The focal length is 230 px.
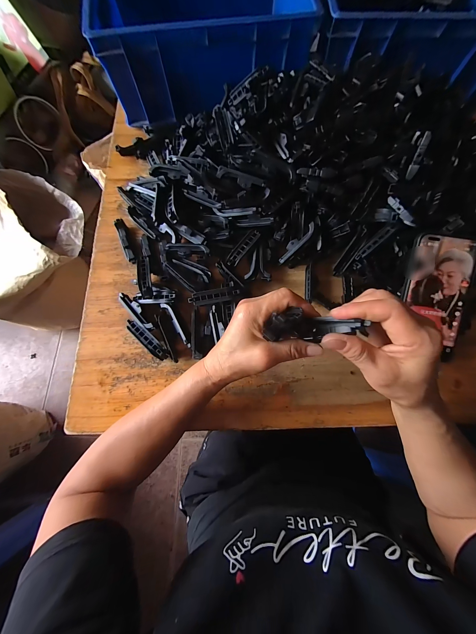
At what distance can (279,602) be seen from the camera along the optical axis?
0.538 feet

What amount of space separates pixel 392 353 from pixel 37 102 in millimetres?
1502

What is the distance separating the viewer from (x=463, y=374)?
309 mm

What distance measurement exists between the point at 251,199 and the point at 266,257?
0.08 m

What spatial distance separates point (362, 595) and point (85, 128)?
1569 millimetres

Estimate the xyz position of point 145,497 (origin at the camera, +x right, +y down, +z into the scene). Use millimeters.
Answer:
(-351, 687, 878)

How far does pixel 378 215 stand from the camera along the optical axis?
31.7 cm

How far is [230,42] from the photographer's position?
1.124 ft

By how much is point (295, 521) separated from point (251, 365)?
6.56 inches

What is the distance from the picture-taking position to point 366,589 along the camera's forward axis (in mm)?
165

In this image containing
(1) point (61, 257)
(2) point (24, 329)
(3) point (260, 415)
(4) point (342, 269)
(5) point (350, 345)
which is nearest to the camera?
(5) point (350, 345)

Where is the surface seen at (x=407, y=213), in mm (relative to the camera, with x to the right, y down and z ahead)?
(211, -129, 288)

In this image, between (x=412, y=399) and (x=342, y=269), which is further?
(x=342, y=269)

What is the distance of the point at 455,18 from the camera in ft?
1.08

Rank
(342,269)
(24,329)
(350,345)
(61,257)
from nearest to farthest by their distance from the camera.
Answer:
1. (350,345)
2. (342,269)
3. (61,257)
4. (24,329)

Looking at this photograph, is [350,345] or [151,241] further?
[151,241]

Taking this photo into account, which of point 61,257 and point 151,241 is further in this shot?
point 61,257

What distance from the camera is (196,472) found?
38.7cm

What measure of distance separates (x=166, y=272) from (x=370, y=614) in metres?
0.38

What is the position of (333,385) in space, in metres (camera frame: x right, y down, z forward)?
(0.129, 0.093, 0.313)

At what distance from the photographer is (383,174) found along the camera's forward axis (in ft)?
0.99

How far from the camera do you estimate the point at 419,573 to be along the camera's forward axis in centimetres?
17.8

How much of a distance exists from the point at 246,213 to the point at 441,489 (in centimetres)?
40.7
